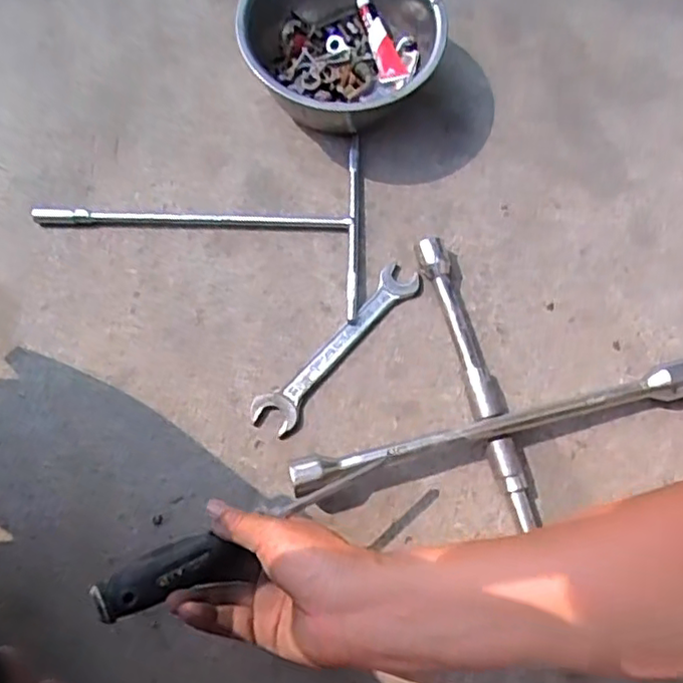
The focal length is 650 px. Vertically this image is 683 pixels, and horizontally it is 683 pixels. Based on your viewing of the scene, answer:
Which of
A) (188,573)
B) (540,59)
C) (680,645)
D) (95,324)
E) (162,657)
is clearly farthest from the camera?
(540,59)

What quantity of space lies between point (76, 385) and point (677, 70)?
25.53 inches

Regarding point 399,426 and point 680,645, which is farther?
point 399,426

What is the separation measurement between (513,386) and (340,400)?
0.485 ft

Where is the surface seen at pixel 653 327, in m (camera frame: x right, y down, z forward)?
(0.274, -0.012, 0.568)

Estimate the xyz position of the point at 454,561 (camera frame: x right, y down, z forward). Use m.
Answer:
(0.059, 0.115, 0.338)

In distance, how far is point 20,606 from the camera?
479mm

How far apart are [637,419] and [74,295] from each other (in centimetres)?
48.9

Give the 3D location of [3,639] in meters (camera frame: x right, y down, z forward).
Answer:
(-0.245, 0.216, 0.468)

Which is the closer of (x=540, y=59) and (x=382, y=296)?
(x=382, y=296)

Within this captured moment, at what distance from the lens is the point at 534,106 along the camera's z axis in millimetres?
626

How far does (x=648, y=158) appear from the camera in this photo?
0.623 metres

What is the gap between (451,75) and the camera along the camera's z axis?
2.039 feet

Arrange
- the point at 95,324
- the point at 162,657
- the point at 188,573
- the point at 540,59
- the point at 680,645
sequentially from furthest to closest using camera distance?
the point at 540,59
the point at 95,324
the point at 162,657
the point at 188,573
the point at 680,645

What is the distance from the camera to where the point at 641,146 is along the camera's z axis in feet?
2.059

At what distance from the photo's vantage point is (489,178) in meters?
0.603

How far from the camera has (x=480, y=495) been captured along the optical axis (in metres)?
0.521

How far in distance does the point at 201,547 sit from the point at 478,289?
32.4 cm

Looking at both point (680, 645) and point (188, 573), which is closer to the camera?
point (680, 645)

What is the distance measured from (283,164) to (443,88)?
0.173m

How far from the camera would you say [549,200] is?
0.597 metres

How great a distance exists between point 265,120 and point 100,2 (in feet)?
0.707

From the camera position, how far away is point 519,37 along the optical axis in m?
0.631
